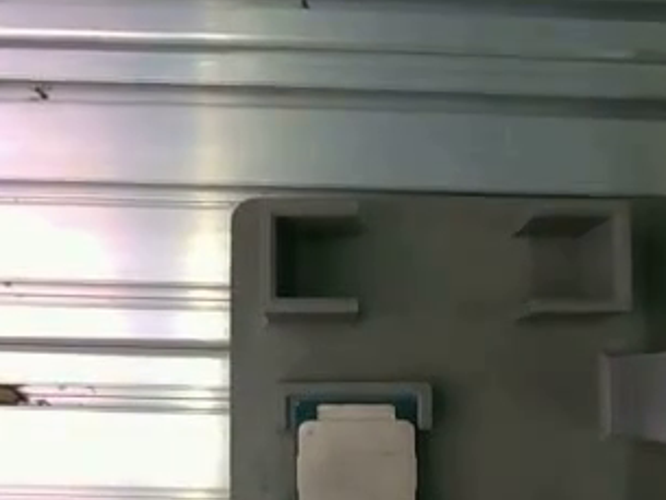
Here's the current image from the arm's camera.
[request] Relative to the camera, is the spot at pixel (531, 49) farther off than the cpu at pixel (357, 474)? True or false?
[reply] True.
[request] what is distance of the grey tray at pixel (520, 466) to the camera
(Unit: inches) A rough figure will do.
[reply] ~13 inches.
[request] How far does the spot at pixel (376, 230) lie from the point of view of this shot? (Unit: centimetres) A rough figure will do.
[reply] ~33 centimetres.
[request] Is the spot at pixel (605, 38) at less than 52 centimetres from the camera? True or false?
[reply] True.
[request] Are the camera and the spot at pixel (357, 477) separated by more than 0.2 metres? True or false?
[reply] True.
